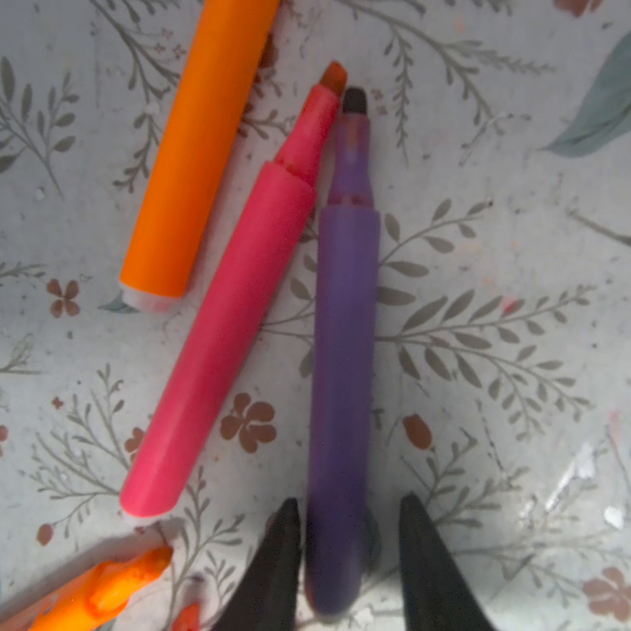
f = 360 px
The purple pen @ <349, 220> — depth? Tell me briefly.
Its depth is about 0.080 meters.
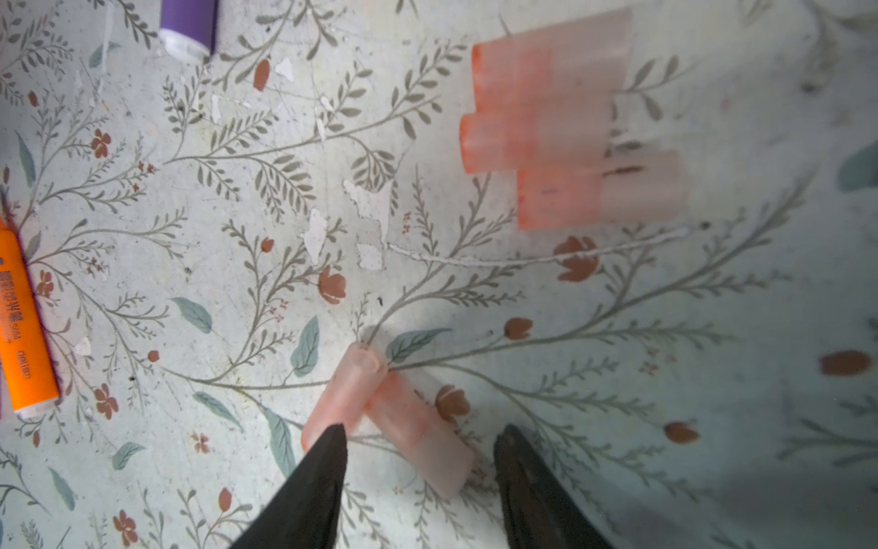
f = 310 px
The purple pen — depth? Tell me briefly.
Its depth is about 0.113 meters.
